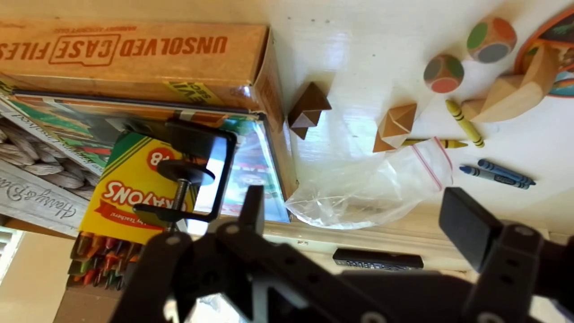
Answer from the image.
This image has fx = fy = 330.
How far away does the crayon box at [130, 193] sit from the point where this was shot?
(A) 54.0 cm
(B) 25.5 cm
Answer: (B) 25.5 cm
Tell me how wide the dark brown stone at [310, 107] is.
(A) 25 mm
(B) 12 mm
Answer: (A) 25 mm
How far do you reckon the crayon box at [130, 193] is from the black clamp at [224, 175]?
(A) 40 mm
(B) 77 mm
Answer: (B) 77 mm
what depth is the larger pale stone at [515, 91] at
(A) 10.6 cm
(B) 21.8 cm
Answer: (B) 21.8 cm
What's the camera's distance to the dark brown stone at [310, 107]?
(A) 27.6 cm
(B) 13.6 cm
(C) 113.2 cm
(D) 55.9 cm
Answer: (A) 27.6 cm
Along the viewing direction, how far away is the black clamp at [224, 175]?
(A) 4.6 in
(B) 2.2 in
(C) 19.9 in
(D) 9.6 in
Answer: (D) 9.6 in
